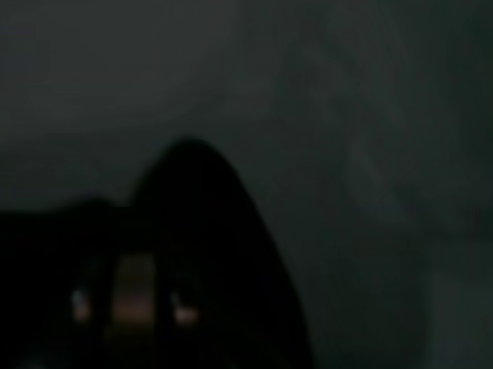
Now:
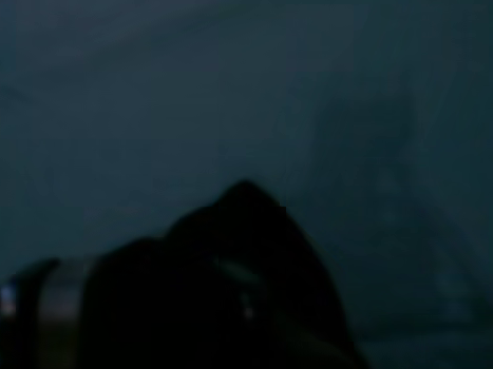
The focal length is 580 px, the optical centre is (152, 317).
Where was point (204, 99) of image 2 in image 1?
[179, 55]
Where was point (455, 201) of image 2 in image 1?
[438, 243]
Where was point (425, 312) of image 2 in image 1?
[388, 362]
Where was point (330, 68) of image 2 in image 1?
[328, 49]
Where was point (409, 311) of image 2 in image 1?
[371, 358]
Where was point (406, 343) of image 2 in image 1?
out of view
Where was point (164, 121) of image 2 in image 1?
[129, 73]
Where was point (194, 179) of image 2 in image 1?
[158, 156]
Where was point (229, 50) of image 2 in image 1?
out of view
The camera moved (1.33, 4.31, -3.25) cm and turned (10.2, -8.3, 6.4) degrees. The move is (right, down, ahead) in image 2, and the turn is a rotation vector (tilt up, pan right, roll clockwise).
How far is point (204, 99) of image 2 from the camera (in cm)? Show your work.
Same point in image 1: (179, 55)
Lens distortion: small
With the camera's turn undone = (179, 55) rotated by (-10.2, 8.3, -6.4) degrees = (237, 163)
Disparity in y = 163 - 99 = 64 px
Pixels from centre = 163 - 317 = -154 px
Depth = (focal length * move down - pixels from centre * move ahead) / disparity = (580 * 4.31 - (-154) * (-3.25)) / 64 = (2499.8 - 500.5) / 64 = 1999.3 / 64 = 31.2 cm
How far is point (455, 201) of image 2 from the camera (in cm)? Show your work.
Same point in image 1: (438, 243)
Lens distortion: small
With the camera's turn undone = (438, 243) rotated by (-10.2, 8.3, -6.4) degrees = (542, 306)
Disparity in y = 306 - 201 = 105 px
Pixels from centre = 306 - 317 = -11 px
Depth = (focal length * move down - pixels from centre * move ahead) / disparity = (580 * 4.31 - (-11) * (-3.25)) / 105 = (2499.8 - 35.75) / 105 = 2464.05 / 105 = 23.5 cm
